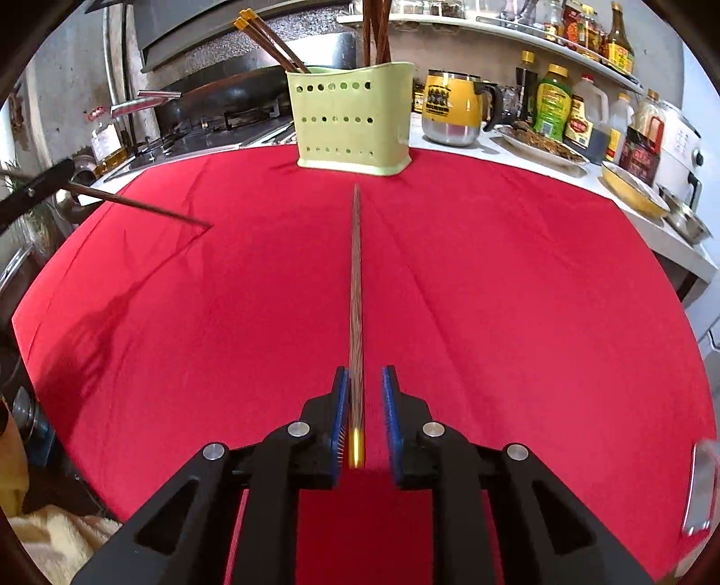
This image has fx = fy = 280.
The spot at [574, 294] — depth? 16.7 cm
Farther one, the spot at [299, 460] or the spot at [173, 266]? The spot at [173, 266]
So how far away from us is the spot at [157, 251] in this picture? 22.1 cm
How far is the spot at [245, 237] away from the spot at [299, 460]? 20.3 cm
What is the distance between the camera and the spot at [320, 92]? 23.6 cm
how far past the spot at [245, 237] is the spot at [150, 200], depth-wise 9.8 cm
